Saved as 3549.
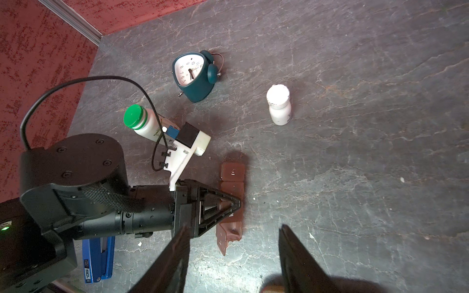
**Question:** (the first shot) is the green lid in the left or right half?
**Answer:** left

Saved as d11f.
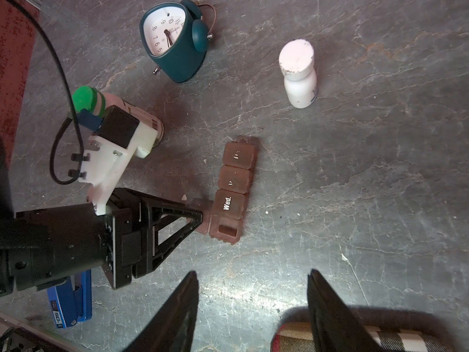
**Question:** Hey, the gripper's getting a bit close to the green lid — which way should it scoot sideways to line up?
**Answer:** left

